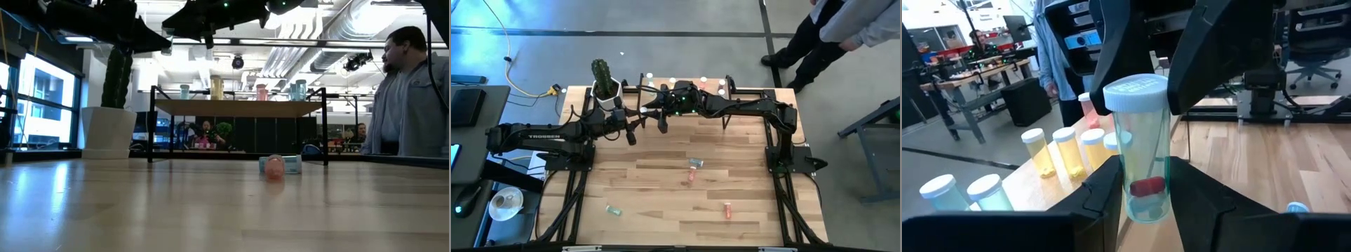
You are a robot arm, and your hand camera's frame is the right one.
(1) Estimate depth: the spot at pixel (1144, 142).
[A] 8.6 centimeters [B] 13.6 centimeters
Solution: A
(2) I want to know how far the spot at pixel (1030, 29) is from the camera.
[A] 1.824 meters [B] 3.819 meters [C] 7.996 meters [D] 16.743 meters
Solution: B
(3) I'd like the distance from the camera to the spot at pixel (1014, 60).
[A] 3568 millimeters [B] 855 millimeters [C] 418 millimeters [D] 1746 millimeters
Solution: A
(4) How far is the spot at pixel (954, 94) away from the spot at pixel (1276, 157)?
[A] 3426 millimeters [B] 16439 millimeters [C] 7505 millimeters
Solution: A
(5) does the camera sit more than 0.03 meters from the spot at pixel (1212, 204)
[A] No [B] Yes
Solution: B
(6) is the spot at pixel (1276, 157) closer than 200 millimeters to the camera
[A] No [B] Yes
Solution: A
